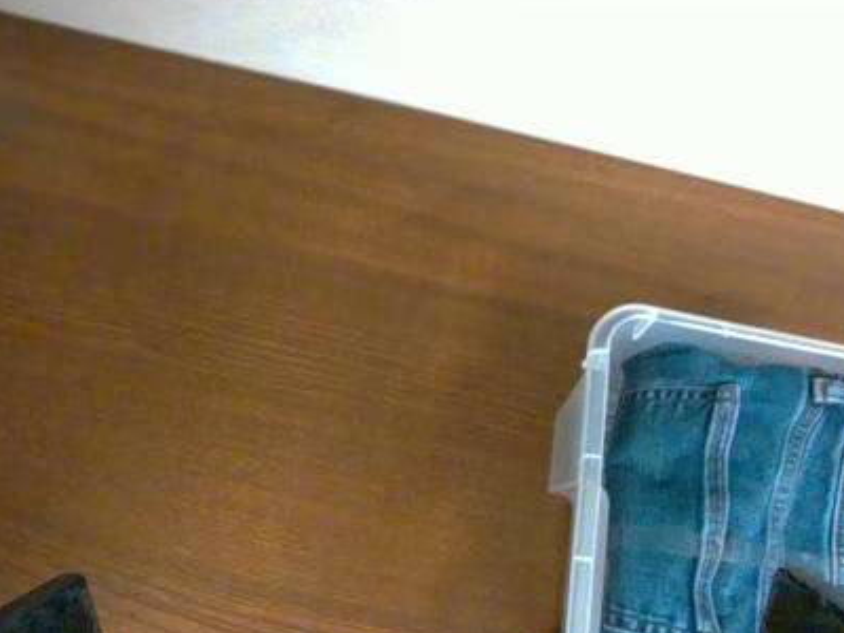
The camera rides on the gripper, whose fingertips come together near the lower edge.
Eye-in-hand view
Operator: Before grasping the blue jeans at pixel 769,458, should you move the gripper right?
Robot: yes
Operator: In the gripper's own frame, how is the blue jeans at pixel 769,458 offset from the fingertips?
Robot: 18.2 cm right; 13.8 cm down; 24.4 cm forward
